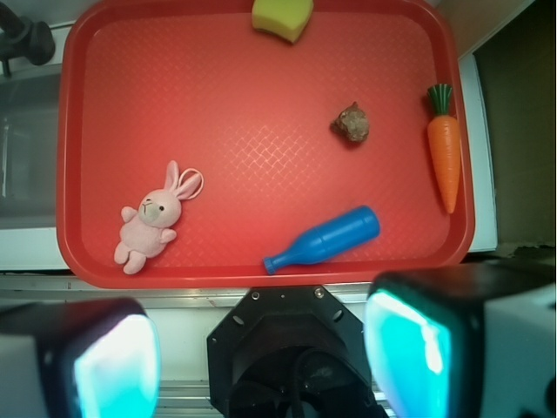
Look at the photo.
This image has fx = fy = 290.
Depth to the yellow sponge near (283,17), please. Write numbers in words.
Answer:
Eleven inches.
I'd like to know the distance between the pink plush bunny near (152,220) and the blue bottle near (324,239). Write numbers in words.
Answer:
Six inches.
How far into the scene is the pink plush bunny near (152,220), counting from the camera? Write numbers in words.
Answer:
Ten inches.
